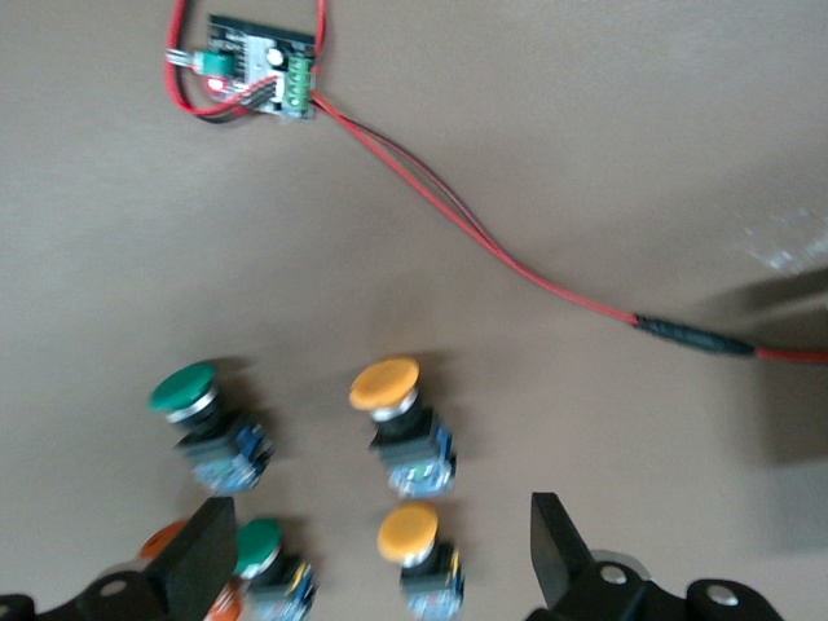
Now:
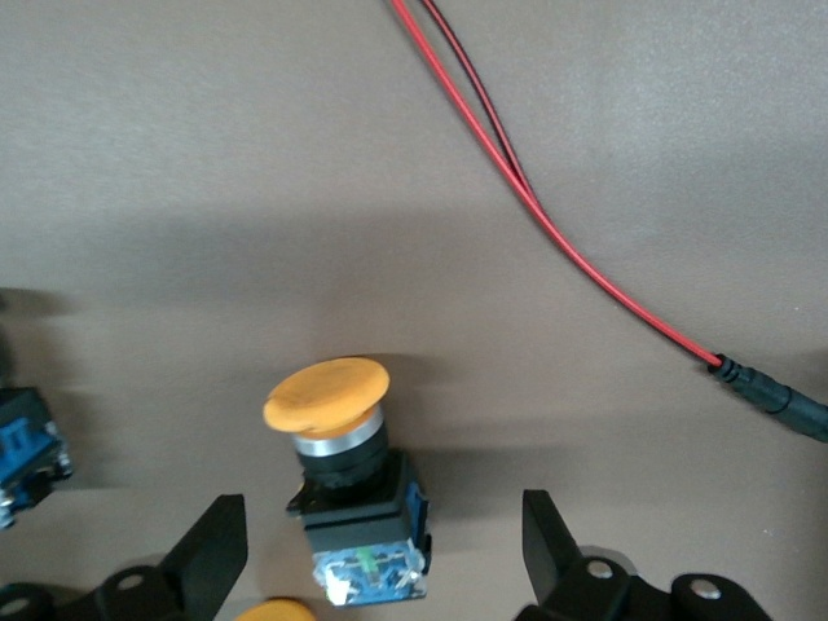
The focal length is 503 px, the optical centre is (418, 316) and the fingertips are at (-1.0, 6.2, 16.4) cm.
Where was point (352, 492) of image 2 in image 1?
[403, 436]
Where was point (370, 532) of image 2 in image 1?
[417, 457]
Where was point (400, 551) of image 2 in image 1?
[435, 466]
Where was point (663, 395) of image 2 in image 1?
[609, 344]
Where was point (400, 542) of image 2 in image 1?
[434, 461]
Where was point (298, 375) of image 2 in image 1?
[365, 374]
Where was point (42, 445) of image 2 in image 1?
[255, 441]
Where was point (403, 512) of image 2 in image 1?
[435, 444]
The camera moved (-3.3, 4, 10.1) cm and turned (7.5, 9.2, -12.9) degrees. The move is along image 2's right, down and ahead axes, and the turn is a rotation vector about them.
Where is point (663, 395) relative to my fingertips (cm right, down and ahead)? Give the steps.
Match in image 1: (609, 344)
Lens distortion: small
With the camera's turn undone = (609, 344) rotated by (-7.5, -9.2, 12.9) degrees = (507, 440)
Shift in x = 507 - 663 = -156 px
Pixels from centre = 507 - 418 = 89 px
Depth = (focal length * move right - pixels from centre * move ahead) / shift = (503 * (-3.3) - 89 * 10.1) / (-156) = (-1659.9 - 898.9) / (-156) = -2558.8 / (-156) = 16.4 cm
Right of the camera = (x - centre x) * depth / focal length = (663 - 418) * 16.4 / 503 = 8.0 cm
Down from the camera = (y - centre y) * depth / focal length = (395 - 316) * 16.4 / 503 = 2.6 cm
From the fingertips = (right, down, depth) - fingertips = (8.0, 2.6, 16.4) - (-1.0, 6.2, 16.4) = (9.0, -3.6, 0.0) cm
Between the fingers? no
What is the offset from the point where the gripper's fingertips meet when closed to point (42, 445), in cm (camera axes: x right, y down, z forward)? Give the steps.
Match in image 1: (255, 441)
Lens distortion: small
With the camera's turn undone = (255, 441) rotated by (-7.5, -9.2, 12.9) degrees = (116, 471)
Shift in x = 116 - 42 = 74 px
Pixels from centre = 116 - 418 = -302 px
Depth = (focal length * move right - pixels from centre * move ahead) / shift = (503 * (-3.3) - (-302) * 10.1) / 74 = (-1659.9 - (-3050.2)) / 74 = 1390.3 / 74 = 18.8 cm
Right of the camera ≈ -14.2 cm
Down from the camera ≈ 4.9 cm
From the fingertips = (right, down, depth) - fingertips = (-14.2, 4.9, 18.8) - (-1.0, 6.2, 16.4) = (-13.2, -1.3, 2.4) cm
Between the fingers? no
